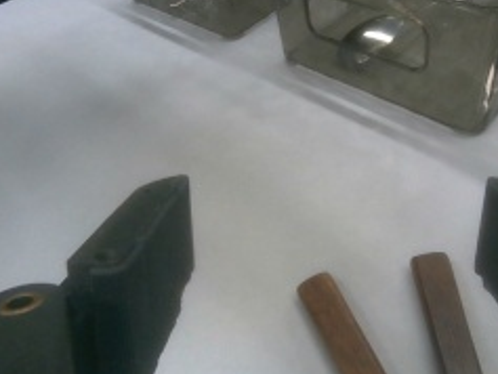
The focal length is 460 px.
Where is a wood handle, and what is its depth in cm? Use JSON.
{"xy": [322, 299], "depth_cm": 18.9}
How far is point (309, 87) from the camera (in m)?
0.305
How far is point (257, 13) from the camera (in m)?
0.363
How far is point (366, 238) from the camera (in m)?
0.219
